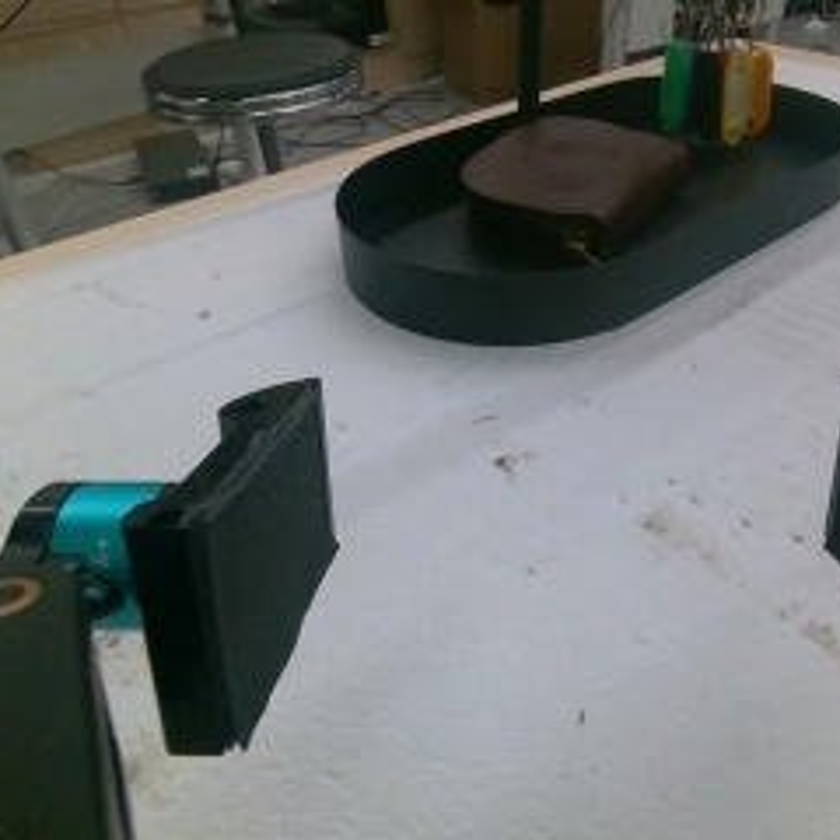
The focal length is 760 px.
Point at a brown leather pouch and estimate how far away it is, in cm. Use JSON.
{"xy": [572, 180], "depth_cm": 34.3}
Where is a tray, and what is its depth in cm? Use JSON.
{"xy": [470, 295], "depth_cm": 27.7}
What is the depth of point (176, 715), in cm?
7.5
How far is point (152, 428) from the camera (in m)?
0.26
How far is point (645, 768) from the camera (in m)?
0.16
